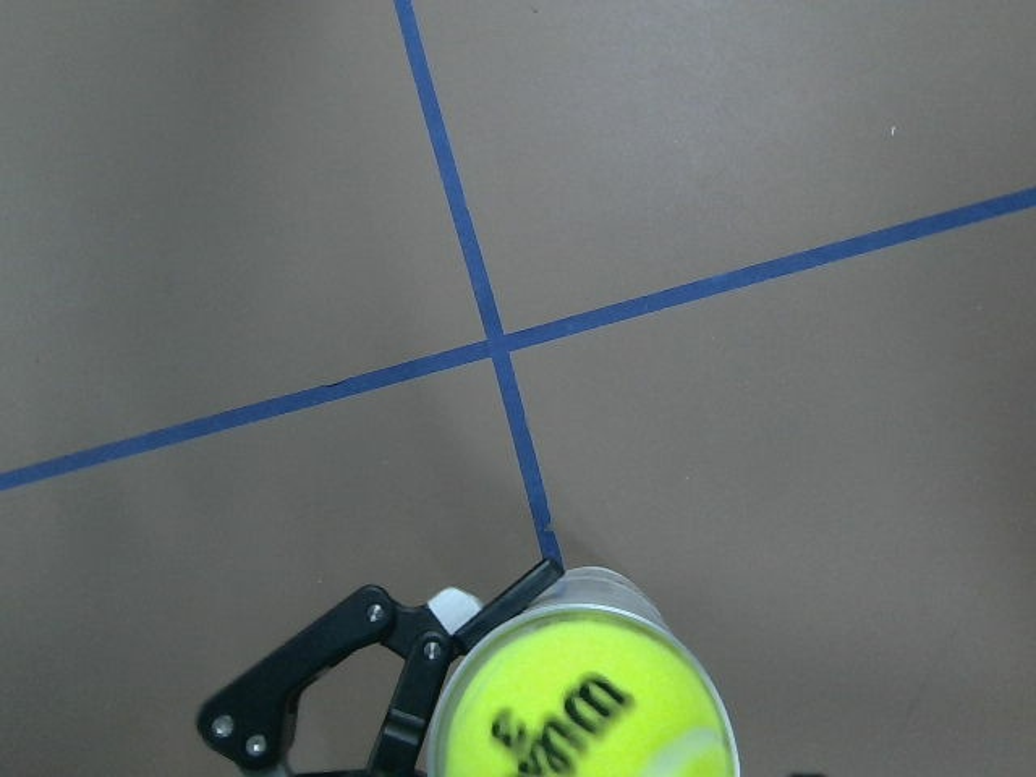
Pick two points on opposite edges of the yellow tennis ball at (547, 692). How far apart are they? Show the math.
Real size ≈ 6.0 cm
Edges: (447, 692), (714, 692)
Apparent size = 714 − 447 = 267 px
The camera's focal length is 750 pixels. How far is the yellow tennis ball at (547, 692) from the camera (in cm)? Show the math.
Depth = focal length × real size ÷ apparent size = 750 × 6.0 ÷ 267 = 16.9 cm
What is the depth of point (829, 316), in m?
0.401
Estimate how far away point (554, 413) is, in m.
0.408
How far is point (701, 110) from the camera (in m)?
0.419
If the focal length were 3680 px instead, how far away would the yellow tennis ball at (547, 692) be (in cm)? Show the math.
Depth = focal length × real size ÷ apparent size = 3680 × 6.0 ÷ 267 = 82.7 cm
